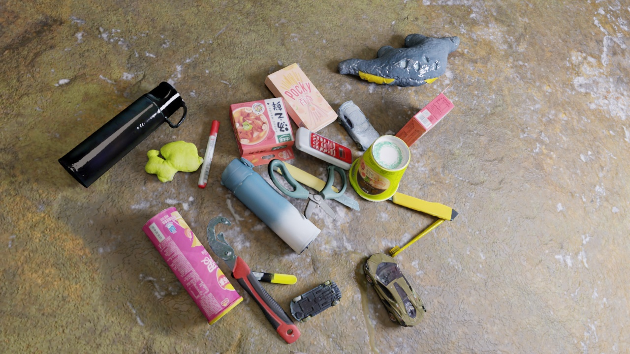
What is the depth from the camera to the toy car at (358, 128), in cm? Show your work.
Edge pixels: (341, 104), (371, 144)
True size across the line of sight ≈ 11.0 cm
Size in the image = √((371 − 341)² + (144 − 104)²) = 50 px
Focal length ≈ 450 px
Depth = focal length × true size ÷ size in the image = 450 × 11.0 ÷ 50 = 99.0 cm
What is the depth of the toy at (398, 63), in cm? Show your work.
Edge pixels: (339, 63), (447, 63)
True size across the line of sight ≈ 25.6 cm
Size in the image = 447 − 339 = 108 px
Depth = focal length × true size ÷ size in the image = 450 × 25.6 ÷ 108 = 106.7 cm
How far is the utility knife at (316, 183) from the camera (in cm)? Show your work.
Edge pixels: (276, 168), (359, 208)
True size across the line of sight ≈ 19.2 cm
Size in the image = √((359 − 276)² + (208 − 168)²) = 92 px
Depth = focal length × true size ÷ size in the image = 450 × 19.2 ÷ 92 = 93.9 cm
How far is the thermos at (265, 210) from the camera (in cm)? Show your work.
Edge pixels: (227, 165), (311, 242)
True size across the line of sight ≈ 22.1 cm
Size in the image = √((311 − 227)² + (242 − 165)²) = 114 px
Depth = focal length × true size ÷ size in the image = 450 × 22.1 ÷ 114 = 87.2 cm
